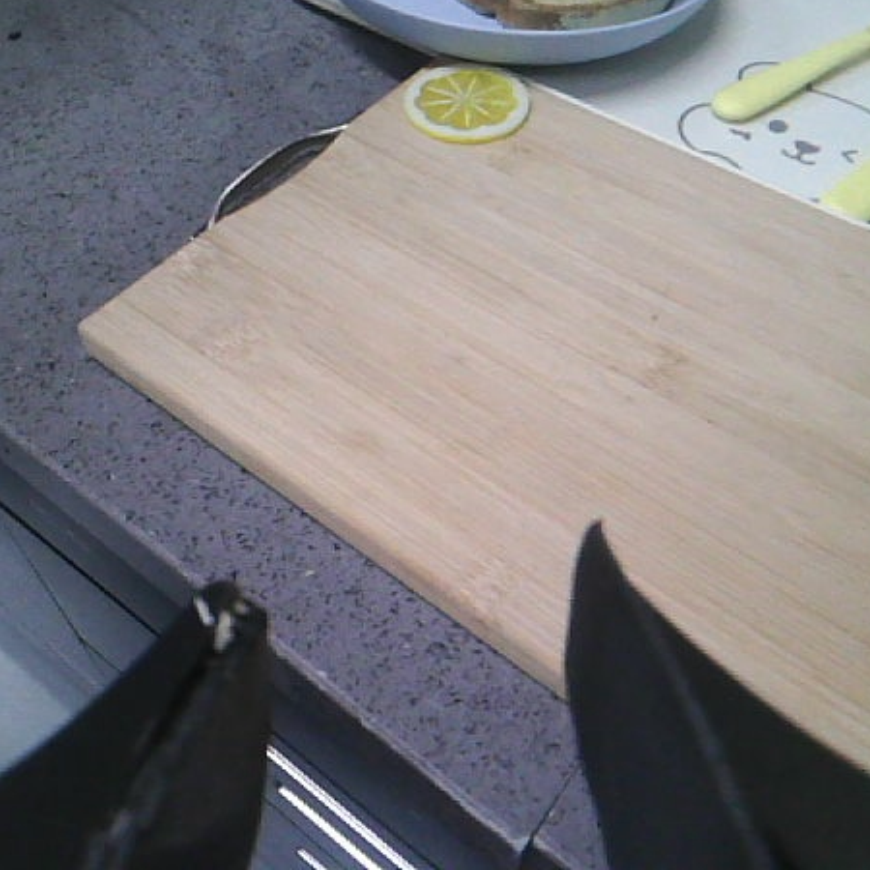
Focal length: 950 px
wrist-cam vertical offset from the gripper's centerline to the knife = 0.2 centimetres up.
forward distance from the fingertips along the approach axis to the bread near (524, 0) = 41.1 centimetres.
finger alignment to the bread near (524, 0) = 5.9 centimetres right, then 8.2 centimetres up.
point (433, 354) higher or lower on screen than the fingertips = Higher.
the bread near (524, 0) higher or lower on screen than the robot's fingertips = Higher.
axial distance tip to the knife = 32.7 centimetres.
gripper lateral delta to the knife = 20.2 centimetres right.
